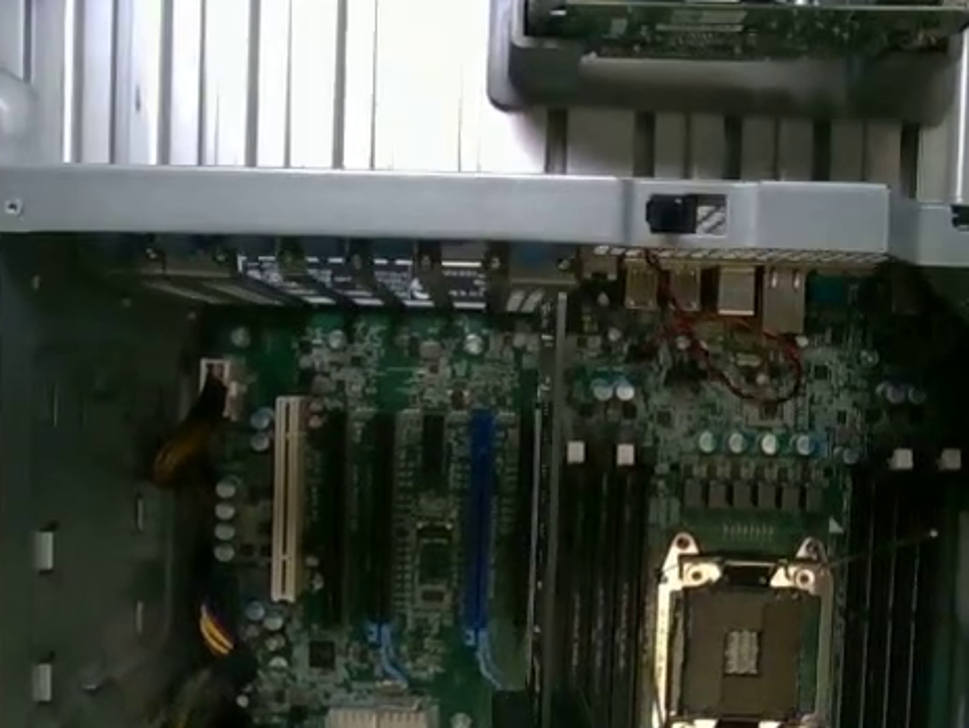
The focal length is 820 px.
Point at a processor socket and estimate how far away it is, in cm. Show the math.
Pixel: (740, 658)
Edge pixels: (654, 649), (829, 652)
Size in the image = √((829 - 654)² + (652 - 649)²) = 175 px
True size ≈ 7.7 cm
Distance = focal length × true size / size in the image = 820 × 7.7 / 175 = 36.1 cm
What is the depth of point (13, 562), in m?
0.219
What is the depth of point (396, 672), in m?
0.353
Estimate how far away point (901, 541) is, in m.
0.353
